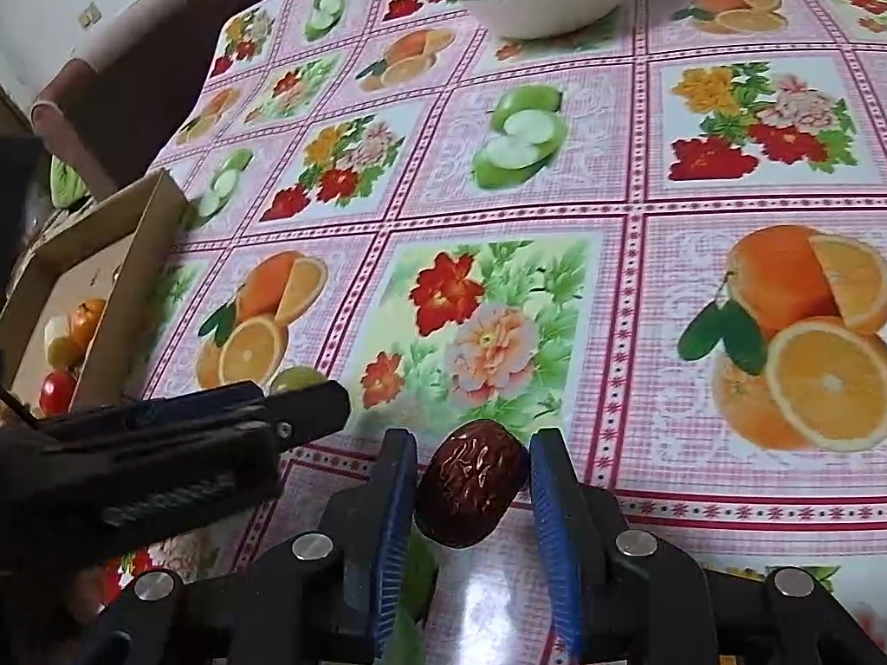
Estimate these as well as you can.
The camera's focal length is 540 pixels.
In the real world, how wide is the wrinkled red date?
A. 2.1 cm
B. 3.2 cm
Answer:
A.
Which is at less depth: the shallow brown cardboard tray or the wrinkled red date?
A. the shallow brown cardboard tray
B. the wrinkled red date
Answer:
B.
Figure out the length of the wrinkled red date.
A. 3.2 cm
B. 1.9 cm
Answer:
A.
